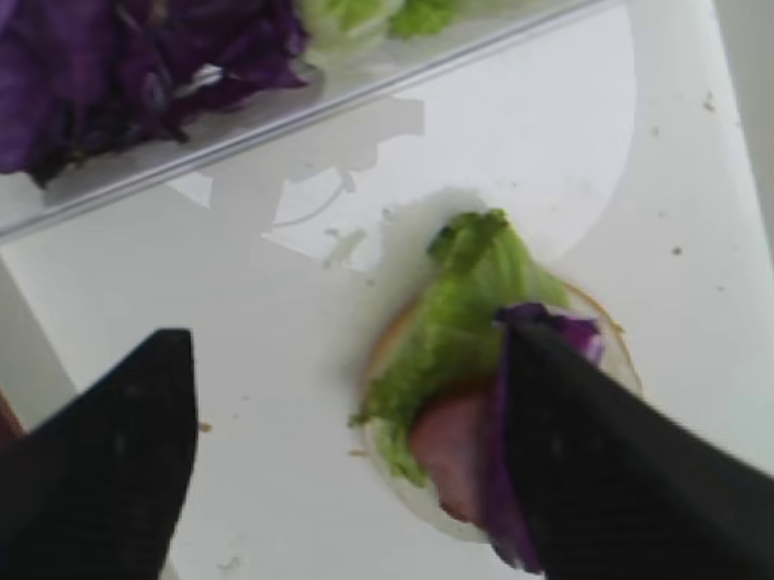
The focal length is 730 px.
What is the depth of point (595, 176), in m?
0.237
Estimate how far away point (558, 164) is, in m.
0.235
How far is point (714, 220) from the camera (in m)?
0.246
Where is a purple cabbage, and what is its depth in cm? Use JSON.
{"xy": [504, 519], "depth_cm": 22.4}
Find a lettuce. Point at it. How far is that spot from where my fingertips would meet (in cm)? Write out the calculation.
Where the fingertips would meet: at (353, 380), depth: about 12.1 cm
Lettuce: at (487, 274), depth: about 21.4 cm
Ahead = object depth - fingertip depth = 21.4 - 12.1 = 9.3 cm
Right of the fingertips: about 4.0 cm
Down from the fingertips: about -1.0 cm
Distance = sqrt(ahead^2 + right^2 + down^2) = sqrt(9.3^2 + 4.0^2 + (-1.0)^2) = 10.2 cm
